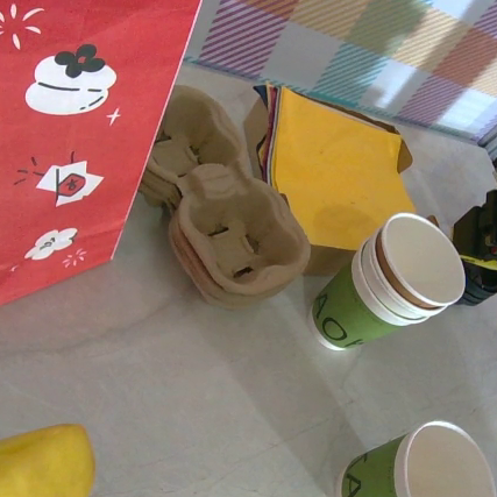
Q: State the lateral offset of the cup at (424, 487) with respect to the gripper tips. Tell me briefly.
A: About 9.3cm right.
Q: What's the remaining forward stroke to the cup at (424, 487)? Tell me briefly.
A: Roughly 19.5cm ahead of the tips.
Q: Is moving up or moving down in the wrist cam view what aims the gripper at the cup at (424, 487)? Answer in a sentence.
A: I'd say down.
